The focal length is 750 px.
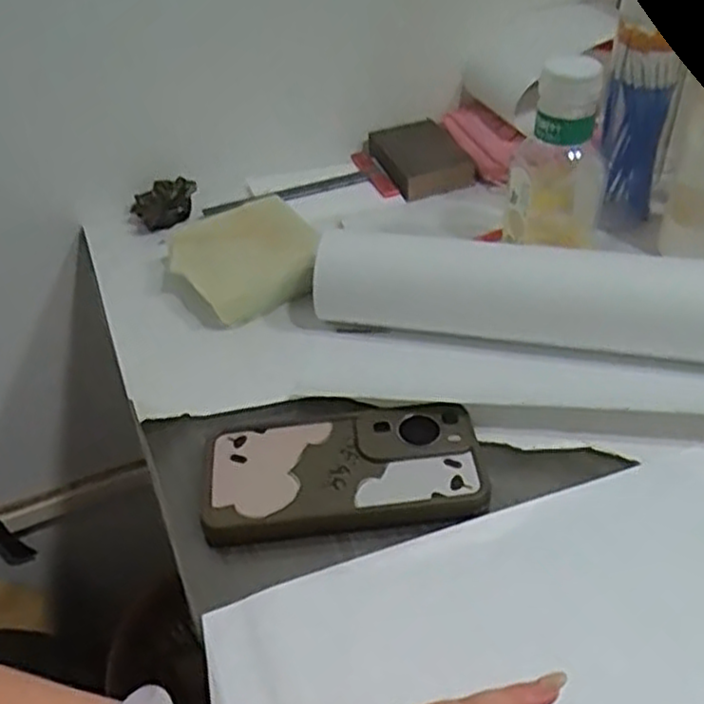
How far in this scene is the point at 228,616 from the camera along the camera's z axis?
1.264 feet

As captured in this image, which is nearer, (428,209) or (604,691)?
(604,691)

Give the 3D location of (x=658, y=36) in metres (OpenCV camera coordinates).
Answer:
(0.220, -0.226, 0.537)

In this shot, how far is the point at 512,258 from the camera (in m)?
0.507

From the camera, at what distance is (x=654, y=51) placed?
1.750ft

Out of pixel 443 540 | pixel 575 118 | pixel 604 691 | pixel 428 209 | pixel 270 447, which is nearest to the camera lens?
pixel 604 691

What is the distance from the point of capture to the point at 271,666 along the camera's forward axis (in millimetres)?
377

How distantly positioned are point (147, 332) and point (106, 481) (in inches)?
13.96

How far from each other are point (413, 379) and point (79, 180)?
30.6cm

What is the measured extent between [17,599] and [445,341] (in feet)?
2.006

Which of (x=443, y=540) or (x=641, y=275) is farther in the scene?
(x=641, y=275)

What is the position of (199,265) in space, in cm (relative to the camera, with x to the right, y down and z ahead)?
(-11.4, -6.5, 56.4)

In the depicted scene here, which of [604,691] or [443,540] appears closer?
[604,691]

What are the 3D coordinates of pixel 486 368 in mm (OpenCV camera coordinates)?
(94, 11, 527)

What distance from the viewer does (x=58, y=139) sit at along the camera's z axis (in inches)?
20.28

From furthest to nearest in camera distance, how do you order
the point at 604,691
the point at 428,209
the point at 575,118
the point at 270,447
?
the point at 428,209
the point at 575,118
the point at 270,447
the point at 604,691

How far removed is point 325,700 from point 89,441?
20.78 inches

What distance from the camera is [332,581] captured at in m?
0.396

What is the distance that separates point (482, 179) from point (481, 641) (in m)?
0.439

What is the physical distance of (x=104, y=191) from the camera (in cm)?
63.1

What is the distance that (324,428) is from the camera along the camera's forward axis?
46.6cm

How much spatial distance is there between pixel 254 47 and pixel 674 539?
0.444 m

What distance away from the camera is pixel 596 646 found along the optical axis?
0.381m
